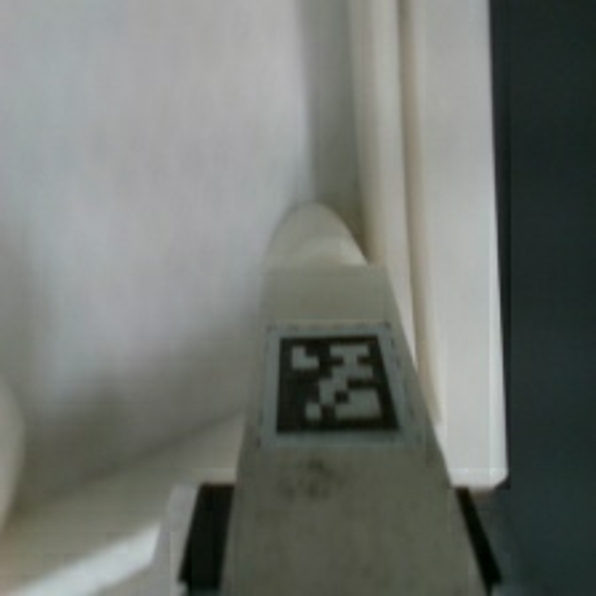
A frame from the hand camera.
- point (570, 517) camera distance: 0.18 meters
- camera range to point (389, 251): 0.13 meters
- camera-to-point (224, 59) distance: 0.13 meters
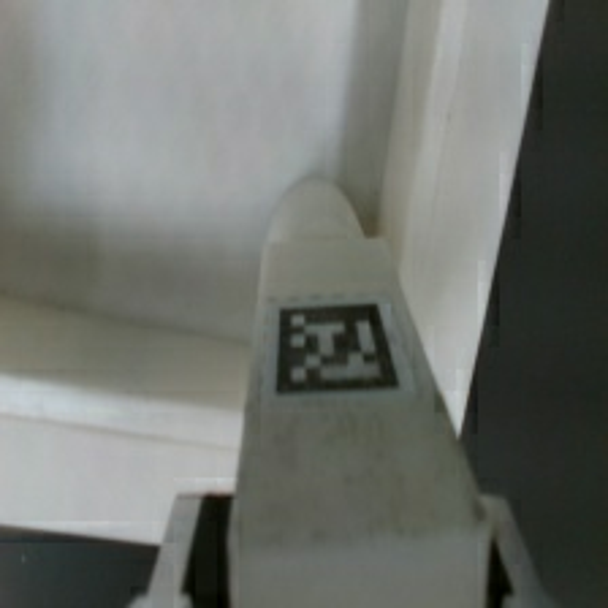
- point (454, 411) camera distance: 0.13 meters
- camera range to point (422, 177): 0.11 meters
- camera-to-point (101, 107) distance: 0.13 meters
